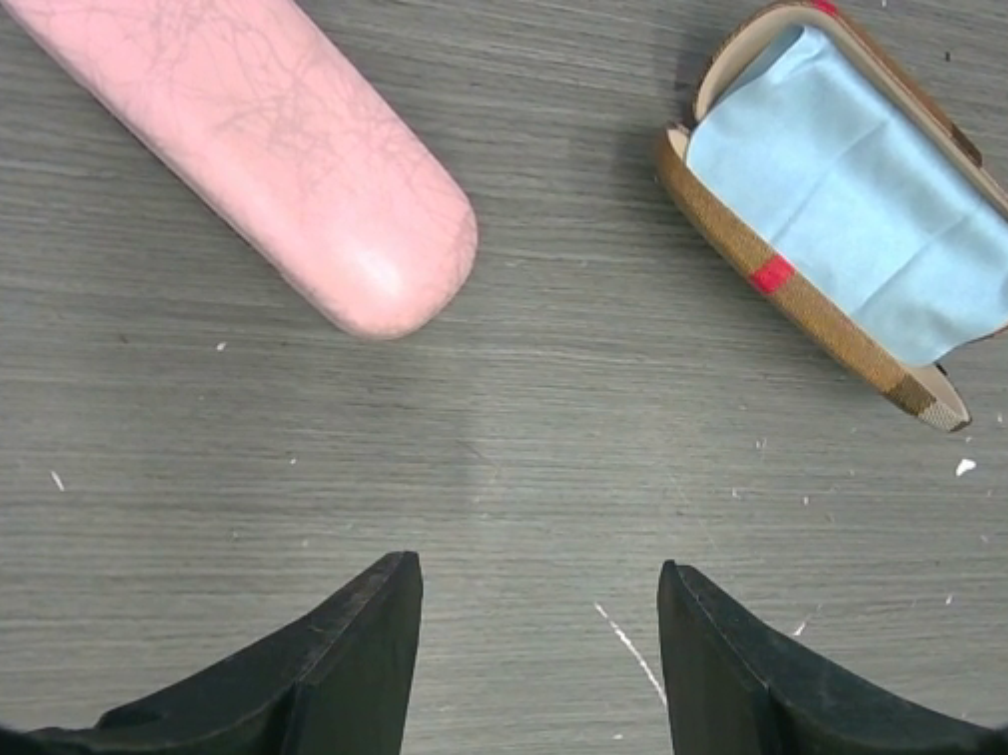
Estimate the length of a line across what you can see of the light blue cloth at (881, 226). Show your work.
Actual size ≈ 13.6 cm
Opposite edges: (737, 81), (988, 333)
Size in the image = √((988 - 737)² + (333 - 81)²) = 356 px
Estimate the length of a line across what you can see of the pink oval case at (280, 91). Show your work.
Actual size ≈ 6.0 cm
Opposite edges: (191, 186), (330, 40)
Size in the image = √((330 - 191)² + (186 - 40)²) = 202 px
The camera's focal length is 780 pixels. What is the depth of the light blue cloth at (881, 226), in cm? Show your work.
Distance from the camera = focal length · actual size / size in the image = 780 · 13.6 / 356 = 29.8 cm
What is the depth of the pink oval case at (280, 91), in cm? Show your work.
Distance from the camera = focal length · actual size / size in the image = 780 · 6.0 / 202 = 23.2 cm
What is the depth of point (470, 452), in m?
0.293
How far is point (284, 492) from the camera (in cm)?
27.8
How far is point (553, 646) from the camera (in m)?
0.315
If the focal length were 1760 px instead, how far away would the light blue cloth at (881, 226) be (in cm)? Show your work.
Distance from the camera = focal length · actual size / size in the image = 1760 · 13.6 / 356 = 67.2 cm
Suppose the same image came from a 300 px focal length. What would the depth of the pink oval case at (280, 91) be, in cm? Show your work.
Distance from the camera = focal length · actual size / size in the image = 300 · 6.0 / 202 = 8.9 cm
